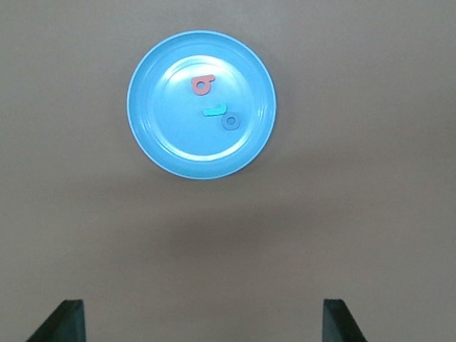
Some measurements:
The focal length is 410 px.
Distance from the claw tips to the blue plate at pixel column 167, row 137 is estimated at 41.1 cm.
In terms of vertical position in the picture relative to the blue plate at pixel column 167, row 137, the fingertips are further down.
